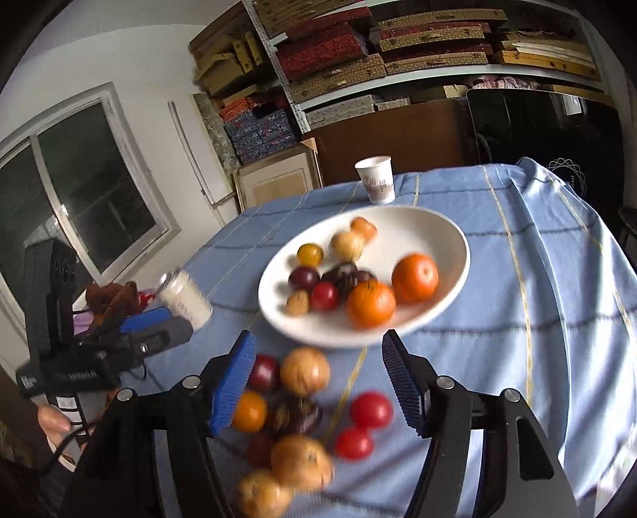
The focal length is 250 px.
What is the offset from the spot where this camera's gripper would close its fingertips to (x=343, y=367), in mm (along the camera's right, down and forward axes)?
(20, 52, 84)

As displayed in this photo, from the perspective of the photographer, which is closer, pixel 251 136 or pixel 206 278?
pixel 206 278

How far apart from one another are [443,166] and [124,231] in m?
1.800

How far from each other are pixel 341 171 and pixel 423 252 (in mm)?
1129

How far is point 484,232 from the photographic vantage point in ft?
0.935

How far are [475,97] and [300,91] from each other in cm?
90.7

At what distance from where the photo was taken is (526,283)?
0.192 metres

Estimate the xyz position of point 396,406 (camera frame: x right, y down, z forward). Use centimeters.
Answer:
(6.0, 10.6, 16.6)

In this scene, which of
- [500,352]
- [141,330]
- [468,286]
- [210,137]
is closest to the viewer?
[141,330]

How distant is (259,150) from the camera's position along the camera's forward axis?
59.21 inches

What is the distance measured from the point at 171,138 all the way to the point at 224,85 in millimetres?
512

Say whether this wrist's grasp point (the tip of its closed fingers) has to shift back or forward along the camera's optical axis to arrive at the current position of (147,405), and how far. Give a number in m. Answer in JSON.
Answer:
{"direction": "back", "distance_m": 0.068}

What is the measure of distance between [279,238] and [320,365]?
0.342 metres

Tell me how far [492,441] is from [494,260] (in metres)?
0.251

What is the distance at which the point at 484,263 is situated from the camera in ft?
0.795

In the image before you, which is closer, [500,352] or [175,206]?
[500,352]

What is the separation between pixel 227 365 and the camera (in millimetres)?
87

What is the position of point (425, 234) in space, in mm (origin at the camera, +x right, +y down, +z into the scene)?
(142, -51, 308)

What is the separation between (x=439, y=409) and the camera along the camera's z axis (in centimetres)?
6.4

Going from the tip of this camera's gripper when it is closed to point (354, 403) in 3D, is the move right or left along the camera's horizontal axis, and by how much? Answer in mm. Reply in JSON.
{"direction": "right", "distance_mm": 24}

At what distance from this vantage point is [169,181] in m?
1.222

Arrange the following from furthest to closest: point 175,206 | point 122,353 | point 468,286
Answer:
1. point 175,206
2. point 468,286
3. point 122,353

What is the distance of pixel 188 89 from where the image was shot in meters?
1.176

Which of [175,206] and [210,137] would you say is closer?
[175,206]

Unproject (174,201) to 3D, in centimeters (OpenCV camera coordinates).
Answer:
(-89.8, -43.0, 127.2)

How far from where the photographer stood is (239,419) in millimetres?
170

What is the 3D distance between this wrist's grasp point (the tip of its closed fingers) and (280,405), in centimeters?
9.5
